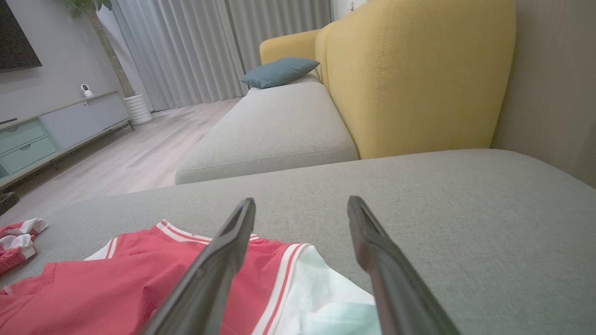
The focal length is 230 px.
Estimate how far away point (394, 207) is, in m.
0.312
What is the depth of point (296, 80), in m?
1.734
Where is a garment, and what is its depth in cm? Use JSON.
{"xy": [98, 296], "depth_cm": 21.4}
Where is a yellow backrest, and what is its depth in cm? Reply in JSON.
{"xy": [415, 55], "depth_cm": 45.0}
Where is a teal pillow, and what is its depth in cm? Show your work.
Location: (282, 71)
Edges: (247, 84), (312, 60)
Apparent span = √((312 - 247)² + (84 - 60)²) = 69 px
Real span ≈ 51.8 cm
Distance from the camera = focal length · real span / apparent span = 230 · 51.8 / 69 = 172.7 cm
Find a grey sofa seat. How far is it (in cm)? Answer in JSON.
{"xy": [485, 214], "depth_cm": 28.0}
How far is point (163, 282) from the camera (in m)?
0.190
